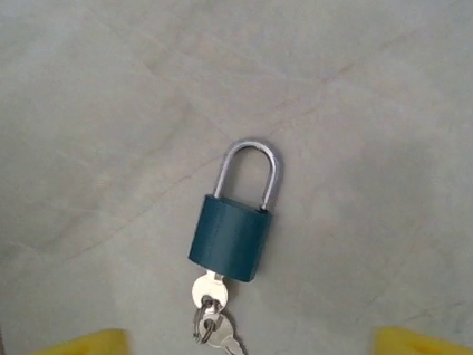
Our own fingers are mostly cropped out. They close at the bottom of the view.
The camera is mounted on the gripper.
Measured in the wrist cam image, the spare key located at x=237, y=352's vertical distance from the end effector's aim line is 5.4 centimeters down.
The Euclidean distance from the gripper fingertips to the padlock located at x=230, y=238 is 5.9 centimeters.
Measured along the approach axis, the fingertips are short of the spare key located at x=237, y=352 by 5.0 centimeters.
